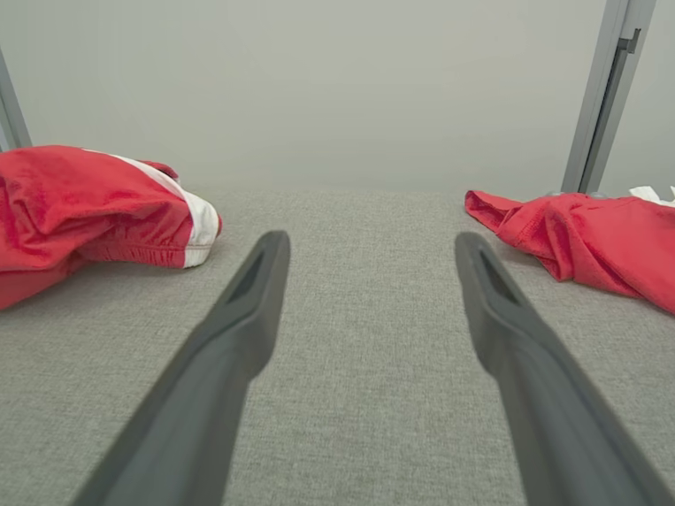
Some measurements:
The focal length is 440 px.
How far away does the spot at 584,19 sit from the point where this was shot?
A: 541 mm
B: 298 mm
C: 1781 mm
D: 981 mm
A

Would you say the spot at 211,20 or the garment at pixel 642,255 is farther from the camera?
A: the garment at pixel 642,255
B: the spot at 211,20
B

Length of the straight line joining the spot at 653,133 and the garment at pixel 642,255?
A: 222 mm
B: 475 mm
B

Which one is closer up, the spot at 255,308 or the spot at 653,133?
A: the spot at 255,308
B: the spot at 653,133
A

Depth of the spot at 259,153 from the viewer?
A: 756 mm
B: 1435 mm
A

How distant is the spot at 549,127 from the spot at 259,153?
A: 140 mm
B: 483 mm
C: 211 mm
D: 319 mm
B

